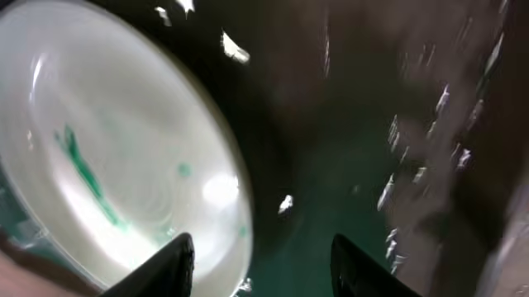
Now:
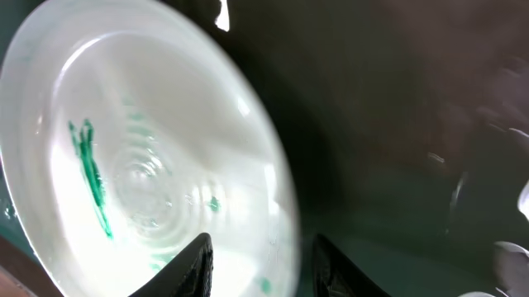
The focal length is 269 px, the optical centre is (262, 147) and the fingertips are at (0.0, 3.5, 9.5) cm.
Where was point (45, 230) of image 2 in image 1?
[69, 234]
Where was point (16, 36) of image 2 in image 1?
out of view
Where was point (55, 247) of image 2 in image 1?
[82, 247]
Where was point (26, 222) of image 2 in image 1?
[54, 232]
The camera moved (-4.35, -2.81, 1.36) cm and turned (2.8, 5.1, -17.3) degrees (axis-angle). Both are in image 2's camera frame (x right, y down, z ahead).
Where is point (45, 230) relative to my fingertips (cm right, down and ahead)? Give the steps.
Same point in image 1: (69, 234)
Lens distortion: small
Without the rotation = (69, 234) rotated by (-2.8, -5.1, 17.3) degrees = (6, 185)
Disparity in y = 185 - 230 = -45 px
Pixels from centre = 185 - 147 = 38 px
Depth = (focal length · move down - pixels from centre · move ahead) / disparity = (269 · (-2.81) - 38 · 1.36) / (-45) = (-755.89 - 51.68) / (-45) = -807.57 / (-45) = 17.9 cm
Right of the camera ≈ -14.6 cm
Down from the camera ≈ 5.6 cm
From the fingertips = (right, down, depth) - fingertips = (-14.6, 5.6, 17.9) - (0.0, 3.5, 9.5) = (-14.6, 2.1, 8.4) cm
Between the fingers? no
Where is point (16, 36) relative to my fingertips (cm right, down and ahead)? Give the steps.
Same point in image 1: out of view, so can't triangulate
Depth ≈ 13.5 cm
Right of the camera = (x - centre x) · depth / focal length = (16 - 262) · 13.5 / 269 = -12.3 cm
Down from the camera = (y - centre y) · depth / focal length = (36 - 147) · 13.5 / 269 = -5.6 cm
From the fingertips = (right, down, depth) - fingertips = (-12.3, -5.6, 13.5) - (0.0, 3.5, 9.5) = (-12.3, -9.1, 4.0) cm
Between the fingers? no
